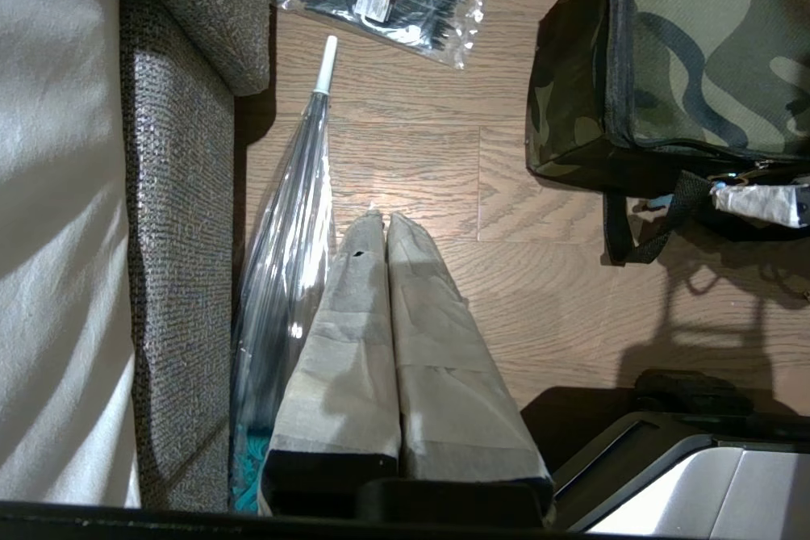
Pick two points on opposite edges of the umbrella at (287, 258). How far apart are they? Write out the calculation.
Physical size ≈ 41.8 cm
Edge pixels: (230, 490), (328, 97)
Apparent size = √((328 − 230)² + (490 − 97)²) = 405 px
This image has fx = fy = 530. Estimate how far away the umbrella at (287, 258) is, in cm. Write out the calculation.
Distance from the camera = focal length × physical size / apparent size = 530 × 41.8 / 405 = 54.7 cm
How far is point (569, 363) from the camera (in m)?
0.592
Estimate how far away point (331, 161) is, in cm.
60.7
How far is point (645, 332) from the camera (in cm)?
58.9
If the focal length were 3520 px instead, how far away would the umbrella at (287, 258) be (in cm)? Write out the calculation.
Distance from the camera = focal length × physical size / apparent size = 3520 × 41.8 / 405 = 363.3 cm
